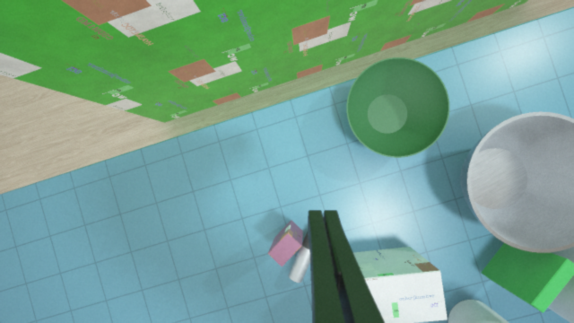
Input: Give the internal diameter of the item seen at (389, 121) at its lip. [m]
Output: 0.106 m.
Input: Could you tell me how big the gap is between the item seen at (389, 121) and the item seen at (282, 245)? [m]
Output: 0.121 m.
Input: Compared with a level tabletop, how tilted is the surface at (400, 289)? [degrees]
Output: 0 deg.
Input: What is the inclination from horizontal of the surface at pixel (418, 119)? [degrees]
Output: 46 deg.
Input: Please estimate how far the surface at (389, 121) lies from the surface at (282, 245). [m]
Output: 0.194 m.
